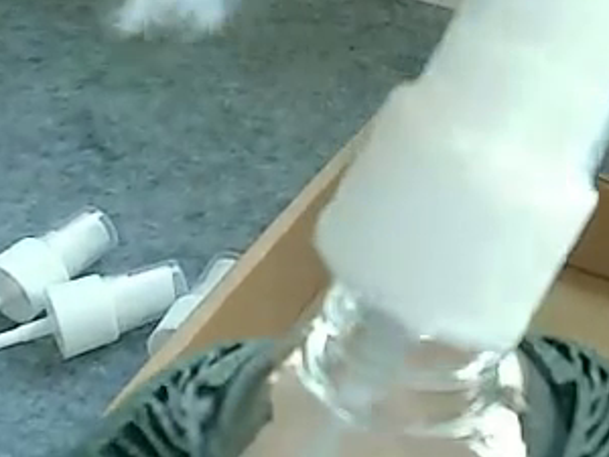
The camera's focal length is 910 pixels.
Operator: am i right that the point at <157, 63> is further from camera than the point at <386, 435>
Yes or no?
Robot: yes
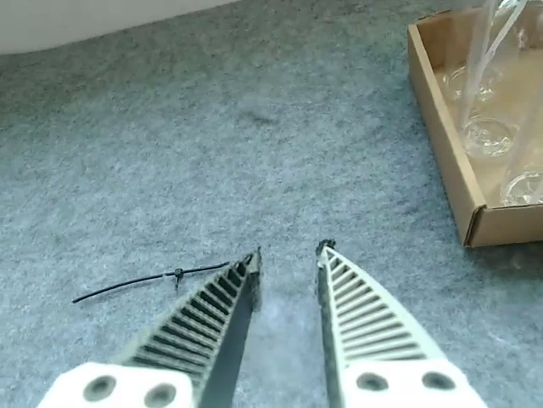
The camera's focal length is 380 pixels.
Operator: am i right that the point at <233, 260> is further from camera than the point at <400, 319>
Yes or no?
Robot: yes
